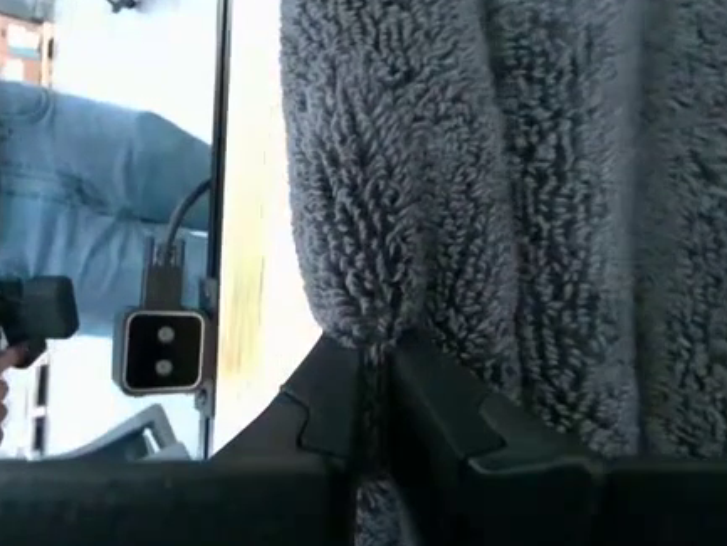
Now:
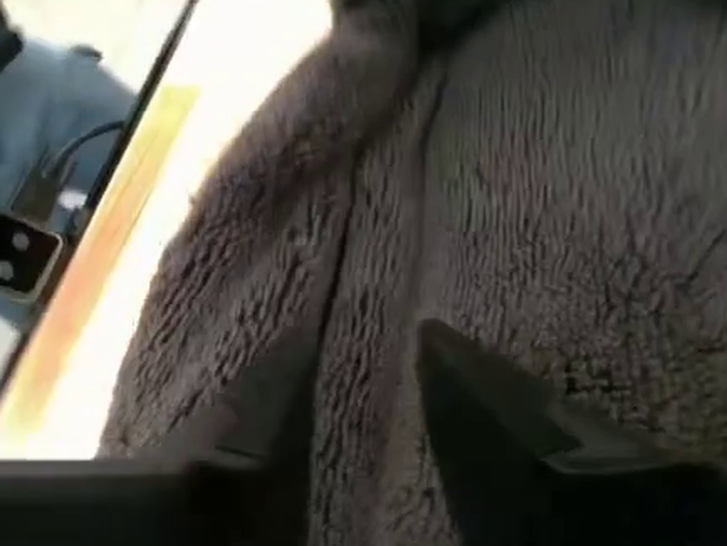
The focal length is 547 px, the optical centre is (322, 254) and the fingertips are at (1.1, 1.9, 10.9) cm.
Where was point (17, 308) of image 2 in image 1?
[191, 393]
